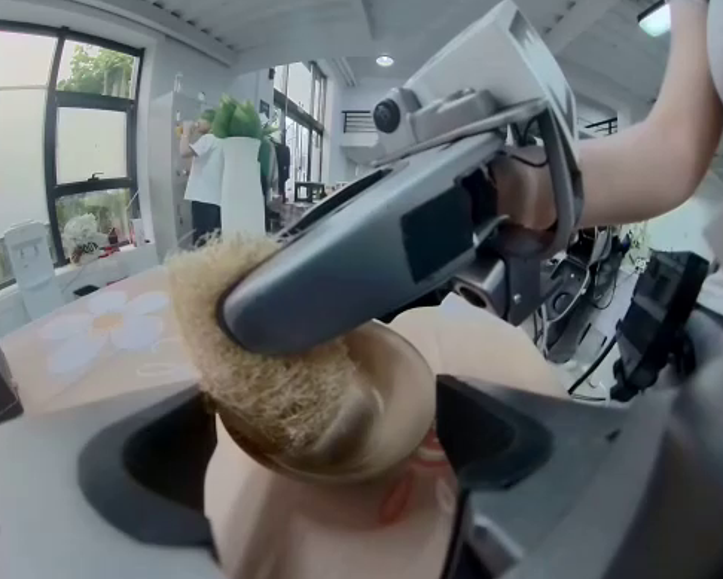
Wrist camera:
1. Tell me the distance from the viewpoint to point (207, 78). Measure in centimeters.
163.9cm.
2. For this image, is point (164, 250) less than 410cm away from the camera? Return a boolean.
True
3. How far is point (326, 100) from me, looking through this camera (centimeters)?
446.5cm.
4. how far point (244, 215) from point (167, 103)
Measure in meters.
2.202m.
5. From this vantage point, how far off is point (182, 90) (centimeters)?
115.9cm.
